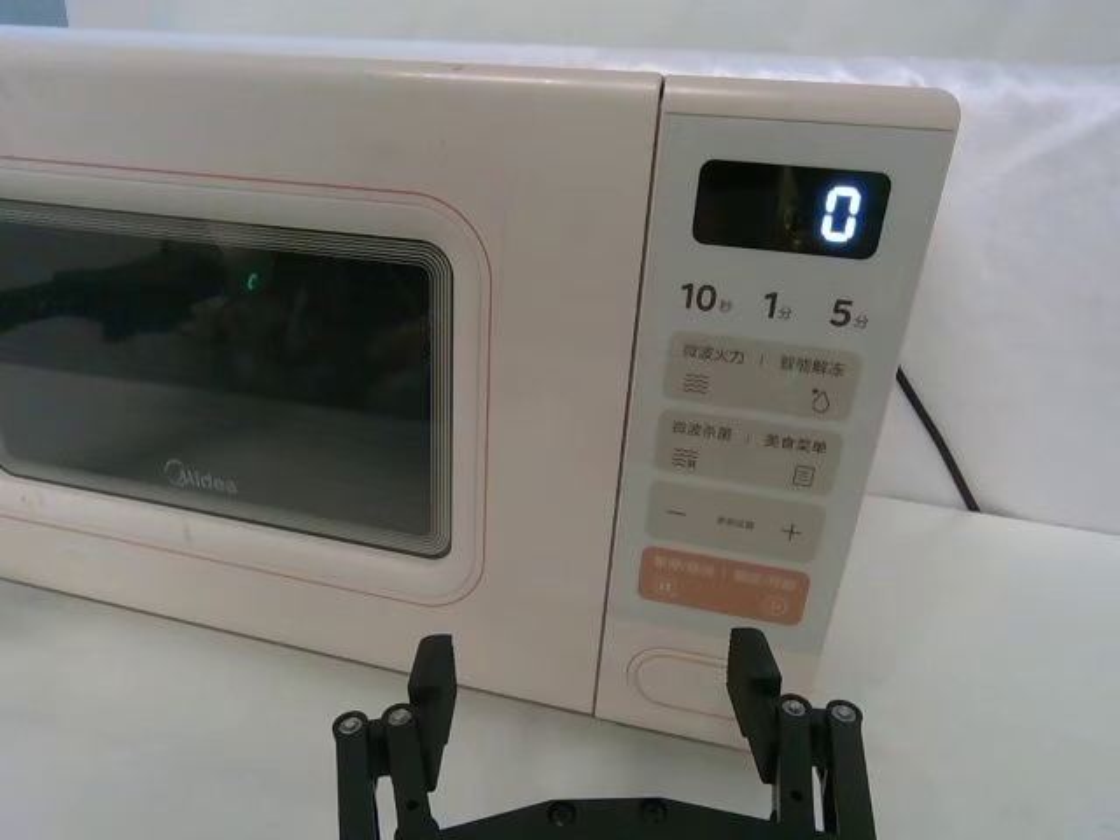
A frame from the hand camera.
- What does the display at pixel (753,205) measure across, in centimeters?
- Approximately 2.3 centimeters.
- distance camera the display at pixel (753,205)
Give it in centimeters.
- Estimated at 19.9 centimeters.
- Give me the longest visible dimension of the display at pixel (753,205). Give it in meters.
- 0.052 meters, roughly.
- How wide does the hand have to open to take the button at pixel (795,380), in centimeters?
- 2.2 centimeters, roughly.
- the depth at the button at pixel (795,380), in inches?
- Maybe 8.4 inches.
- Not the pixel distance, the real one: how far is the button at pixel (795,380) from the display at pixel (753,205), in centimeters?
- approx 5.5 centimeters
